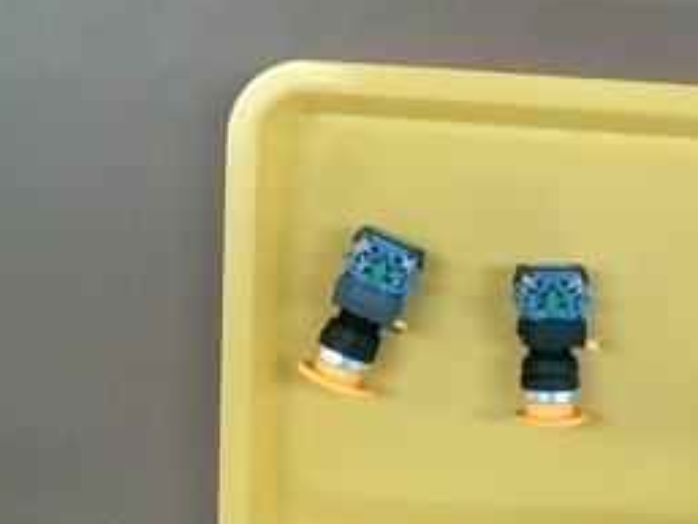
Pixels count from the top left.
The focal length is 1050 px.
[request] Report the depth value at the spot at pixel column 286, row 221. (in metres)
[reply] ~0.530 m
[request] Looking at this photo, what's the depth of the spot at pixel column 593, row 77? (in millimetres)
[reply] ~503 mm
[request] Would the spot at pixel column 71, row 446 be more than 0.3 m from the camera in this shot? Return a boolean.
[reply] true
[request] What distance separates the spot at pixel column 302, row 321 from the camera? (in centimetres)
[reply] ~53.6 cm
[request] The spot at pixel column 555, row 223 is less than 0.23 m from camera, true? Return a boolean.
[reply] false
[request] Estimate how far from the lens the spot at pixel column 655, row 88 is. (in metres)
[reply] ~0.475 m
